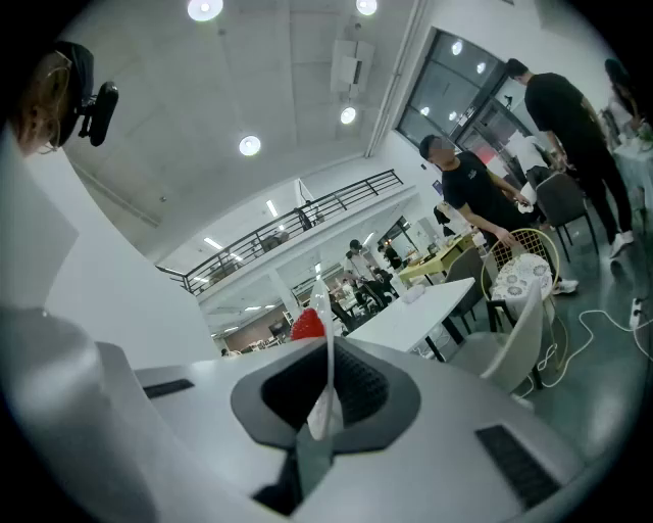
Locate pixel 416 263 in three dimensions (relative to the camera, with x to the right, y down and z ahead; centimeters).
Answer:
(145.1, 3.2, 238.7)

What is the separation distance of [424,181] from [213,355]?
6526 millimetres

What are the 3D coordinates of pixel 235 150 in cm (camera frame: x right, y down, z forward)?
(-273.8, -318.4, 346.5)

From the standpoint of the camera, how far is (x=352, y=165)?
202.75 inches

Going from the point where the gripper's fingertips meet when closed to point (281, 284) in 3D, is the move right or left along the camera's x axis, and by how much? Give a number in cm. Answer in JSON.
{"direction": "left", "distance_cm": 118.8}

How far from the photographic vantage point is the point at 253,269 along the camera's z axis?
3.63 m

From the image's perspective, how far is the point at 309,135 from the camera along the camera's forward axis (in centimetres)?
423.1

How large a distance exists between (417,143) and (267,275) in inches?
241.80

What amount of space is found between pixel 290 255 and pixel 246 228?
408.7 cm

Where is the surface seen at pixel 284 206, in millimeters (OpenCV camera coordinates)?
(-2101, -2477, 6662)

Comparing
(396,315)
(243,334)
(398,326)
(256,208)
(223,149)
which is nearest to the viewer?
(398,326)

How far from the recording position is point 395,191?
14.901 ft

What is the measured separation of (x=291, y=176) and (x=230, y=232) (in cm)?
380.2

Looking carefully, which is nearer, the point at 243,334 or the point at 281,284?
the point at 281,284

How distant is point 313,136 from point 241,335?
385.13 inches

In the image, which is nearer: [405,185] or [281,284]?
[281,284]

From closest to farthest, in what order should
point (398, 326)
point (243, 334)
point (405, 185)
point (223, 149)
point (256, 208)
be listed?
point (398, 326)
point (223, 149)
point (405, 185)
point (256, 208)
point (243, 334)

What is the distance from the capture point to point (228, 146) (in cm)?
324.7

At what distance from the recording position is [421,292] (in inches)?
39.61

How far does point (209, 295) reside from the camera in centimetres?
337.0

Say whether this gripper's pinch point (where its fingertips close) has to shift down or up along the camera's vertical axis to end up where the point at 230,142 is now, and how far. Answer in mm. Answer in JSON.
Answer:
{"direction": "up", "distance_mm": 3331}

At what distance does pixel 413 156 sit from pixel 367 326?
17.978ft

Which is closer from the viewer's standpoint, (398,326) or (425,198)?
(398,326)

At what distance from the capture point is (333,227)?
409.5 cm

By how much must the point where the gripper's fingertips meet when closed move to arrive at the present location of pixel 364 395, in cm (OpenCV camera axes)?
(4.7, 10.5, 3.8)

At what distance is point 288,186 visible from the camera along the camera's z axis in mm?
5789

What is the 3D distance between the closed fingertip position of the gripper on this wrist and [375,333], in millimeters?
957
